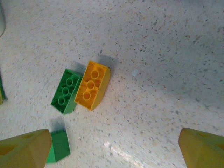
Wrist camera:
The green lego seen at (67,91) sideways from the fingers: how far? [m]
0.073 metres left
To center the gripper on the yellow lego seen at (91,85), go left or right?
left
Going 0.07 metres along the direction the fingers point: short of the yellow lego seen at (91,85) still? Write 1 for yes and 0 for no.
1
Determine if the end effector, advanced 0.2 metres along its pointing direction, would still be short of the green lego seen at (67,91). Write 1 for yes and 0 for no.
0
